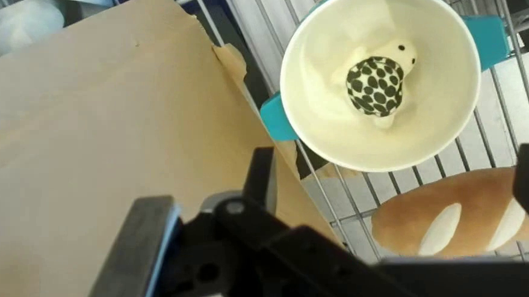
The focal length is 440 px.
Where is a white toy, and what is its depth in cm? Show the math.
Location: (370, 74)
Edges: (355, 108), (409, 41)
Size in the image = √((409 - 355)² + (108 - 41)²) = 86 px
Physical size ≈ 6.3 cm
Depth = focal length · physical size / size in the image = 440 · 6.3 / 86 = 32.2 cm
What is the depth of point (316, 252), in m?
0.090
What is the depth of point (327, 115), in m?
0.335
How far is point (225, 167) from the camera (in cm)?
31.8
